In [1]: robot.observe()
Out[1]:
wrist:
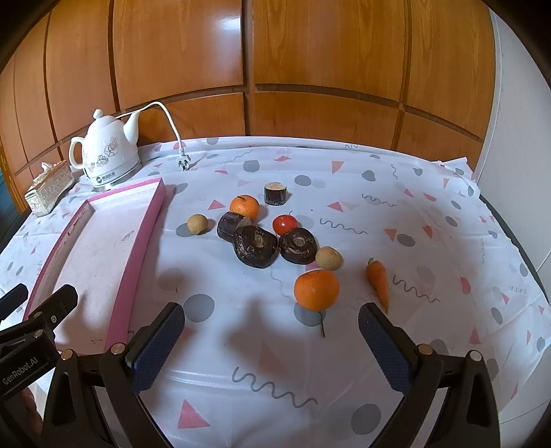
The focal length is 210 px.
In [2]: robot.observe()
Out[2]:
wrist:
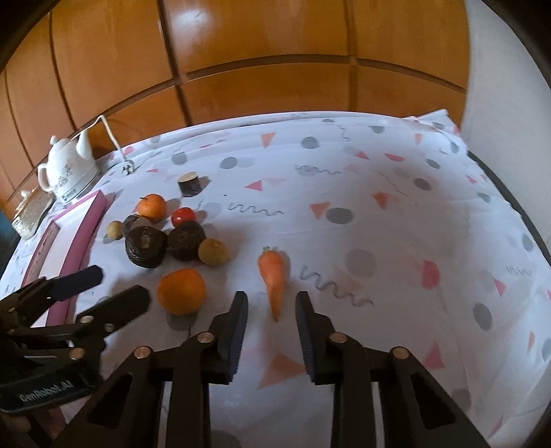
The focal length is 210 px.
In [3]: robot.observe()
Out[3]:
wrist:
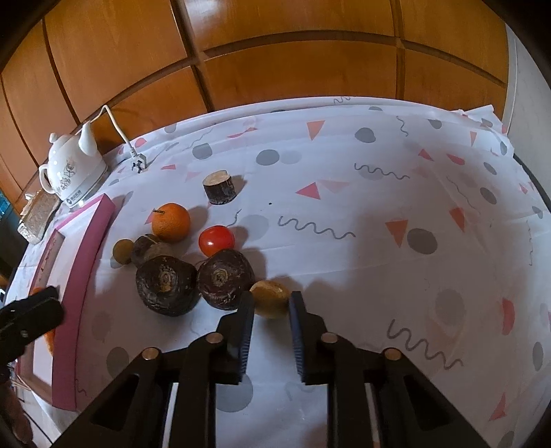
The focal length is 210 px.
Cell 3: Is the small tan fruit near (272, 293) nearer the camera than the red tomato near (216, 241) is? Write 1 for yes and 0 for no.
1
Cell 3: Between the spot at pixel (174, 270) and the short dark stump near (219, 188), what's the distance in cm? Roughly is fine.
10
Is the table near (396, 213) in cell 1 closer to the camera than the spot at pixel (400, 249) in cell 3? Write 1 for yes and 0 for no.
0
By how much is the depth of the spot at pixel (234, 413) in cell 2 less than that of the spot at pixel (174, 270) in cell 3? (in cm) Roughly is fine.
4
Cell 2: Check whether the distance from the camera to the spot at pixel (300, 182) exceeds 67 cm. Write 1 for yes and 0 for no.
0
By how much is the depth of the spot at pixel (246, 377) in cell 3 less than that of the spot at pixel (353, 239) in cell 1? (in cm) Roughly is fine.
15
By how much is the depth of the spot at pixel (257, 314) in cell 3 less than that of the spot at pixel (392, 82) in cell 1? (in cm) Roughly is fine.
21
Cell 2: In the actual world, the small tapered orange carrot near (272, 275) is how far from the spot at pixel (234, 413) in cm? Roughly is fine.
11
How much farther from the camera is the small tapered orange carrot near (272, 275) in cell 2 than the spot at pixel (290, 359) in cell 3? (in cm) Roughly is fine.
5
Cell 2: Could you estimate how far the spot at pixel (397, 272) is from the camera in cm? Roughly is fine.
17
